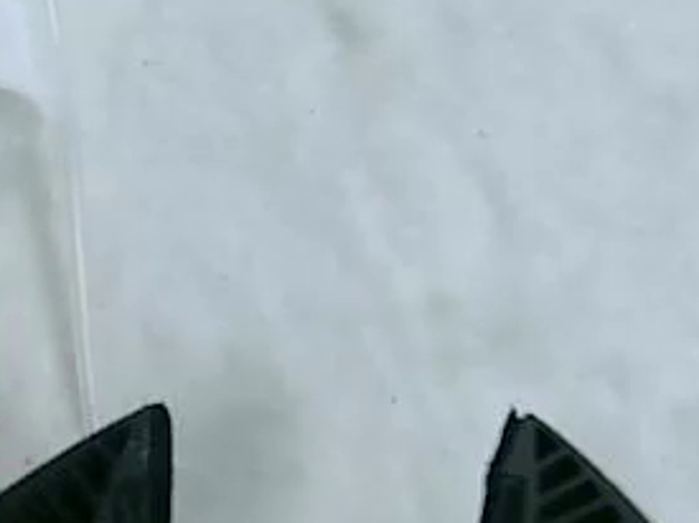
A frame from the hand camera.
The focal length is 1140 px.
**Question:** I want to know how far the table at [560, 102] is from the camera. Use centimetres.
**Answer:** 18.7 cm

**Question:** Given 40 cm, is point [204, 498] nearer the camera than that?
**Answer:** Yes

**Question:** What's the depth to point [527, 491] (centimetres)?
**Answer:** 12.0 cm

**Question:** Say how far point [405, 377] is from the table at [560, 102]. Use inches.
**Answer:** 2.0 in

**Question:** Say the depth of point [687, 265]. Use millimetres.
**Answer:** 181 mm

